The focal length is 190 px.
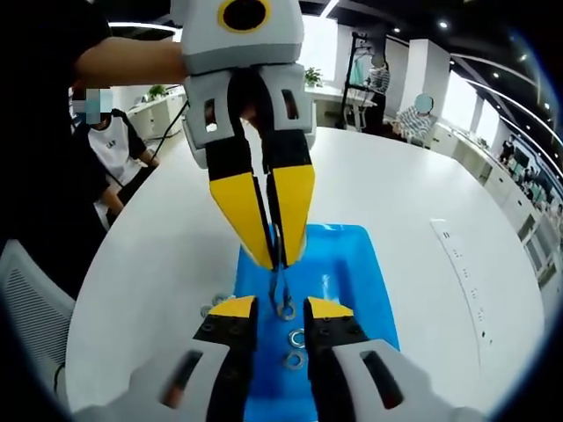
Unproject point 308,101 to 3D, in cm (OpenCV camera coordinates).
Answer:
(1.6, -6.9, 9.7)

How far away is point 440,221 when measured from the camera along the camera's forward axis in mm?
265

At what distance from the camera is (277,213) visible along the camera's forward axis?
0.287 feet

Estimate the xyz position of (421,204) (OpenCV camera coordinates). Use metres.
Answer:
(0.285, -0.022, 0.302)

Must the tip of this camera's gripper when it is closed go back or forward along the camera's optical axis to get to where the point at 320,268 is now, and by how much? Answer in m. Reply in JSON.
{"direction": "forward", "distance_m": 0.073}

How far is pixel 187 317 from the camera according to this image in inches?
5.88

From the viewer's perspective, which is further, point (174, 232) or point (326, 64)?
point (326, 64)

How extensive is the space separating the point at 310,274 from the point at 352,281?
0.046 meters

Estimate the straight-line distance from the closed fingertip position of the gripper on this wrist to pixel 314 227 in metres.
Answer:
0.077

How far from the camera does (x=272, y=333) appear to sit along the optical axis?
145 millimetres

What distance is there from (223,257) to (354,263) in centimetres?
14.7

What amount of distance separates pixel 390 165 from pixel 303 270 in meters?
0.384

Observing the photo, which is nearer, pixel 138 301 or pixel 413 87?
pixel 138 301

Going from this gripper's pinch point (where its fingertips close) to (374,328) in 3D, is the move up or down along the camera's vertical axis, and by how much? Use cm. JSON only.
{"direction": "down", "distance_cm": 3.5}

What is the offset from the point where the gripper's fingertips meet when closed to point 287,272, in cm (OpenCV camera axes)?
(0.1, 0.0, 6.8)

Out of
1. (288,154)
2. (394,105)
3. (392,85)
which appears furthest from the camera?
(394,105)

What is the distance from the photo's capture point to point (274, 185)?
88mm

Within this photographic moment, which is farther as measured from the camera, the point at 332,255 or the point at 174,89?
the point at 174,89

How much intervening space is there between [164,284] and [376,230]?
288 millimetres

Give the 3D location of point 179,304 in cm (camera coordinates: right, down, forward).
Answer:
(-10.8, 9.4, 15.8)

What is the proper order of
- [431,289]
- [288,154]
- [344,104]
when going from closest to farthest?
1. [288,154]
2. [431,289]
3. [344,104]

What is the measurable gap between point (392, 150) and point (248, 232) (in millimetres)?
601

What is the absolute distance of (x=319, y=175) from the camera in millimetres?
345

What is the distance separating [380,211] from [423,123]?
201.8 cm

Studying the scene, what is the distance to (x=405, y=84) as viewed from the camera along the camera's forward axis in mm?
2544

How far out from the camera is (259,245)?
83 millimetres

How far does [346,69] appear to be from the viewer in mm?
2758
